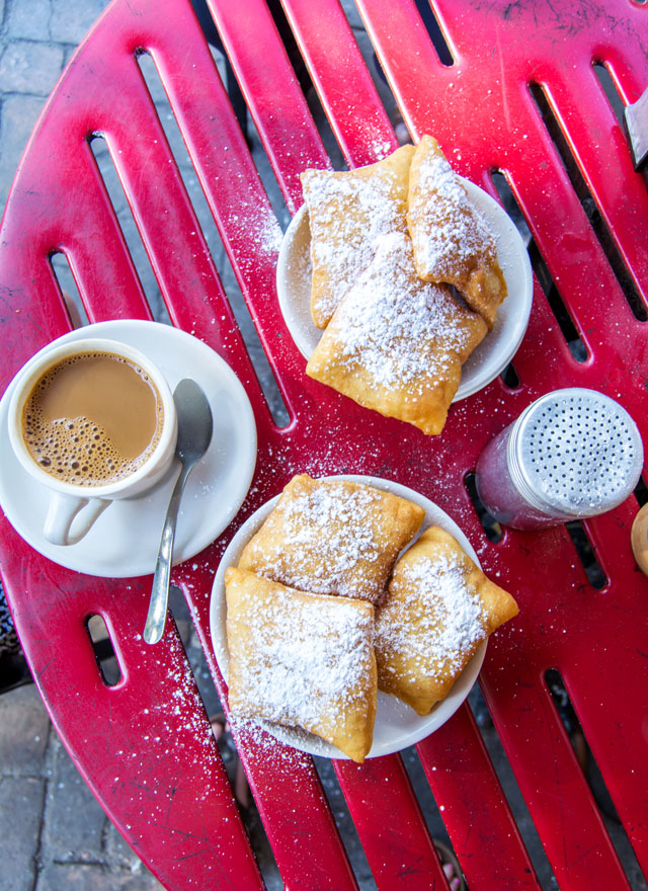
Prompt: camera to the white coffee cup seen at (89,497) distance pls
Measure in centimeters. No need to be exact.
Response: Approximately 49 centimeters

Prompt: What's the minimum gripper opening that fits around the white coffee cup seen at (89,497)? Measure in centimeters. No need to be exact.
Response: Approximately 9 centimeters

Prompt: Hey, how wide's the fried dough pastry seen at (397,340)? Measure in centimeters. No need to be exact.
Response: Approximately 9 centimeters

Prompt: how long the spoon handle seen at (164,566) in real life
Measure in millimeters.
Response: Approximately 101 millimeters

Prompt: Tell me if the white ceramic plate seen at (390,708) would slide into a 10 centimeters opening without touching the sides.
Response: No

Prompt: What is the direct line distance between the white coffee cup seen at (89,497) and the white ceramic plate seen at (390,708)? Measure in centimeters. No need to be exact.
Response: Approximately 20 centimeters

